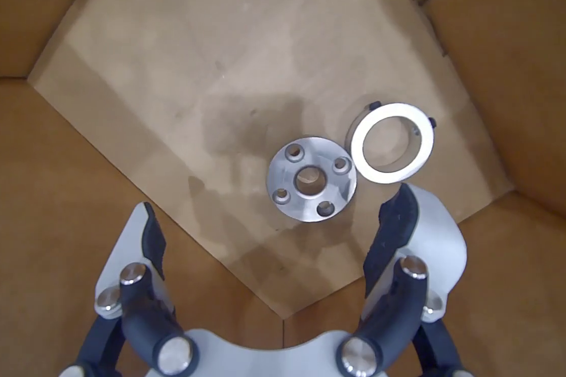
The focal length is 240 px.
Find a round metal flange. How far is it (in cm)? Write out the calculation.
Pixel: (324, 191)
Opposite edges: (267, 179), (356, 179)
Size in pixels = 356 - 267 = 89 px
Real size ≈ 5.6 cm
Depth = focal length · real size / size in pixels = 240 · 5.6 / 89 = 15.1 cm
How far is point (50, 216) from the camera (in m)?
0.122
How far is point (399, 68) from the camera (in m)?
0.142
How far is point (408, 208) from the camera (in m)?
0.090
